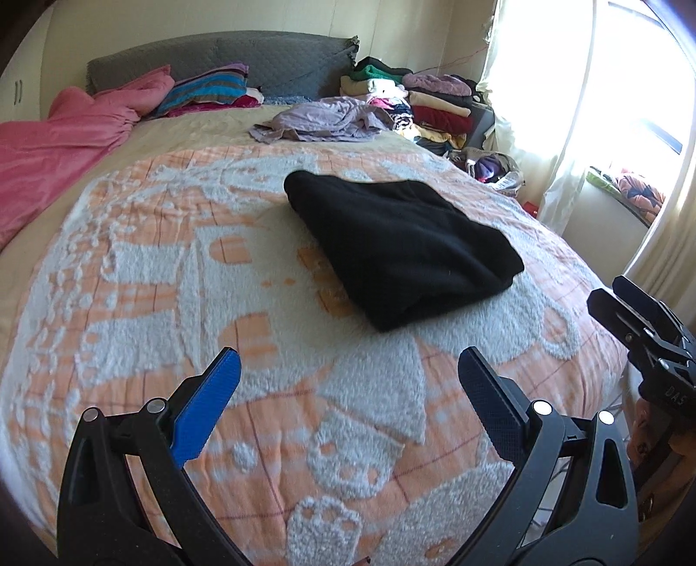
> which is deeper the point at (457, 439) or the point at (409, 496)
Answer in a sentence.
The point at (457, 439) is further away.
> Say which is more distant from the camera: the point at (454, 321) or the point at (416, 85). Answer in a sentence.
The point at (416, 85) is the farther one.
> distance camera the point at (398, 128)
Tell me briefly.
Roughly 1504 mm from the viewpoint.
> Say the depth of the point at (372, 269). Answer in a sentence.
The point at (372, 269) sits about 202 mm away.
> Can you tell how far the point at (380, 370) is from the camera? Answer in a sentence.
It's roughly 189 mm from the lens.
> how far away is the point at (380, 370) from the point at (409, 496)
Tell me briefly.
Estimated: 96 mm.
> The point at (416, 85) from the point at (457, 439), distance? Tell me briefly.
Approximately 2013 mm.
